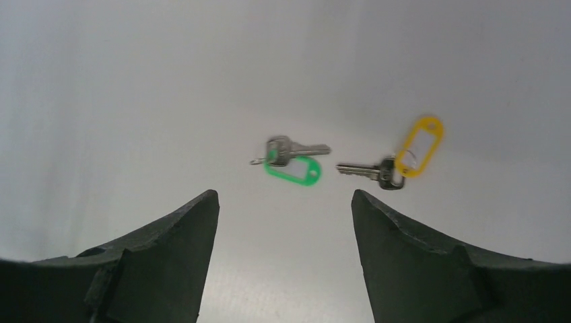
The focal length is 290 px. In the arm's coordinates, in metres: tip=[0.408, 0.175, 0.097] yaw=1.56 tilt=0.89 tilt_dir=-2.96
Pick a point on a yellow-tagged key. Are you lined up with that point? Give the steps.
Yellow-tagged key: pixel (405, 161)
Spot straight below the gripper: (310, 179)
Error right in the image ≈ 0.073 m
Error up in the image ≈ 0.016 m
Image right, in the arm's axes = (cos(yaw), sin(yaw)) = (cos(1.56), sin(1.56)) = (0.011, 1.000)
Image up, in the arm's axes = (-sin(yaw), cos(yaw)) = (-1.000, 0.011)
Move = error right · image right + error up · image up = 0.073 · (0.011, 1.000) + 0.016 · (-1.000, 0.011) = (-0.015, 0.073) m
Goal = tip + move = (0.408, 0.175) + (-0.015, 0.073) = (0.393, 0.248) m
Length of the move = √((-0.015)² + 0.073²) = 0.075 m
Lined up (within 0.02 m)? 0.075 ≥ 0.02, so no
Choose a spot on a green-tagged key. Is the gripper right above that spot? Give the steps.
Green-tagged key: pixel (291, 165)
Spot straight below the gripper: (310, 179)
Error right in the image ≈ -0.016 m
Error up in the image ≈ 0.012 m
Image right, in the arm's axes = (cos(yaw), sin(yaw)) = (cos(1.56), sin(1.56)) = (0.011, 1.000)
Image up, in the arm's axes = (-sin(yaw), cos(yaw)) = (-1.000, 0.011)
Move = error right · image right + error up · image up = -0.016 · (0.011, 1.000) + 0.012 · (-1.000, 0.011) = (-0.012, -0.016) m
Goal = tip + move = (0.408, 0.175) + (-0.012, -0.016) = (0.396, 0.159) m
Length of the move = √((-0.012)² + (-0.016)²) = 0.02000 m
Lined up (within 0.02 m)? 0.02000 ≥ 0.02, so no
